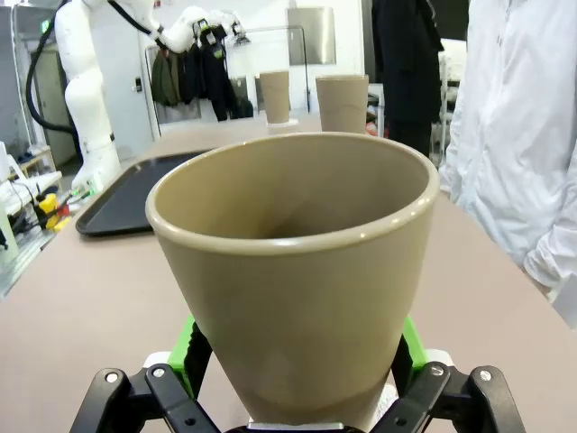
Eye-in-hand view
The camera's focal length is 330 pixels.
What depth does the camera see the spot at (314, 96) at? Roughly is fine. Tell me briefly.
394 centimeters from the camera.
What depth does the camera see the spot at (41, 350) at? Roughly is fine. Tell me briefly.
22 centimeters from the camera.
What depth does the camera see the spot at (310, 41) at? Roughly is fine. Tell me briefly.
365 centimeters from the camera.
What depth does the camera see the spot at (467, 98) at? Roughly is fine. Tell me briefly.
62 centimeters from the camera.
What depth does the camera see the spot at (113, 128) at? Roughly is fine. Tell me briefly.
383 centimeters from the camera.
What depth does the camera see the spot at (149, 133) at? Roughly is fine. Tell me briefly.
393 centimeters from the camera.
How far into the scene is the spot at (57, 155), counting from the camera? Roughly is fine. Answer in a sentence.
I'd say 412 centimeters.
